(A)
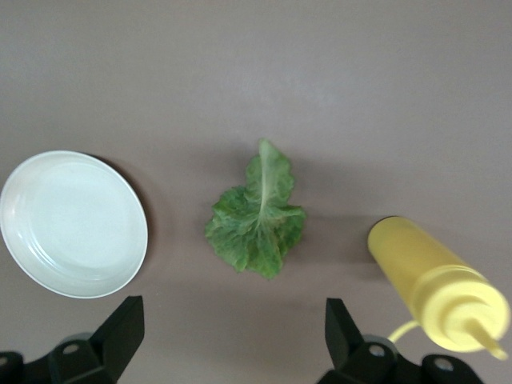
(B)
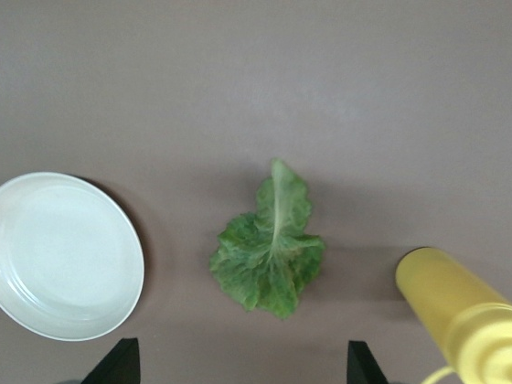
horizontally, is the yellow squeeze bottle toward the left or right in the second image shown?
right
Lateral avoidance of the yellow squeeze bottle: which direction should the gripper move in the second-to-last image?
left
